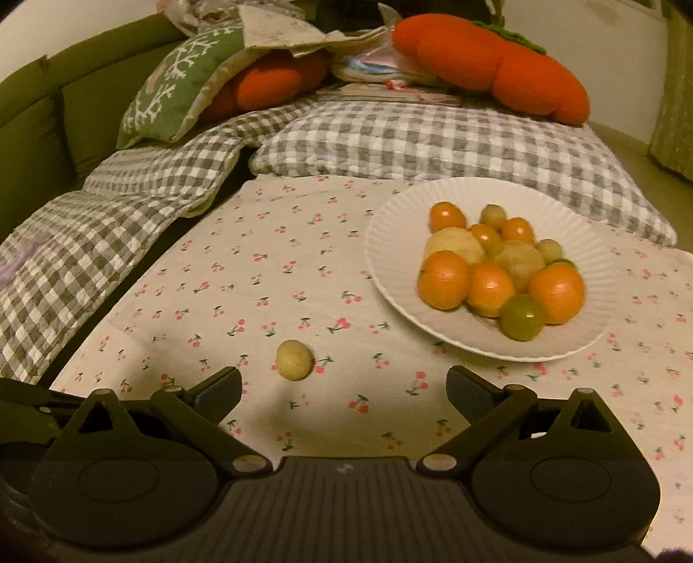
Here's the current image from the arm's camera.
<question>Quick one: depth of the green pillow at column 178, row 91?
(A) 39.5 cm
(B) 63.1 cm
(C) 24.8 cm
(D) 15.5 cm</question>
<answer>(A) 39.5 cm</answer>
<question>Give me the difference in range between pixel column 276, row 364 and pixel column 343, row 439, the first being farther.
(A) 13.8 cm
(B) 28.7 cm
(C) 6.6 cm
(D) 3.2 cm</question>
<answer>(D) 3.2 cm</answer>
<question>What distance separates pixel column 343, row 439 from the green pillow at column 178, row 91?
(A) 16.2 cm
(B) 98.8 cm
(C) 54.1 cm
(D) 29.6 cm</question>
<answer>(C) 54.1 cm</answer>
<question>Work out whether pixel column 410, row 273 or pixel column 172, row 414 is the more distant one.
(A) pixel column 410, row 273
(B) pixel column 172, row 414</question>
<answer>(A) pixel column 410, row 273</answer>
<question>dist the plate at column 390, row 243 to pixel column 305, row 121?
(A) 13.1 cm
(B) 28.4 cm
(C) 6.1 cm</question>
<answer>(B) 28.4 cm</answer>
